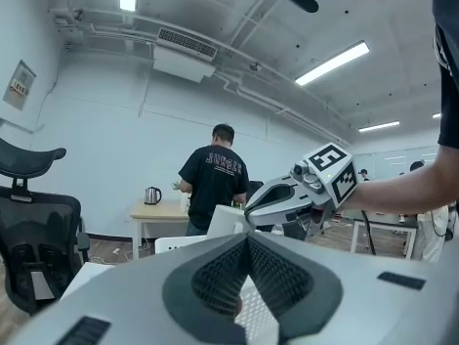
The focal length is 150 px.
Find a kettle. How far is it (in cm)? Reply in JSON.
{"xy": [151, 195], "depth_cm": 170.7}
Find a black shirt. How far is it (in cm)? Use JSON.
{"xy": [213, 188], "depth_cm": 105.7}
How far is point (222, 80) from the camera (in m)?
3.033
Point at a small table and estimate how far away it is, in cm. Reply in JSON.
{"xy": [162, 215], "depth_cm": 130.8}
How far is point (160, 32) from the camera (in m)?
1.491
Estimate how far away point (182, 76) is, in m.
2.375
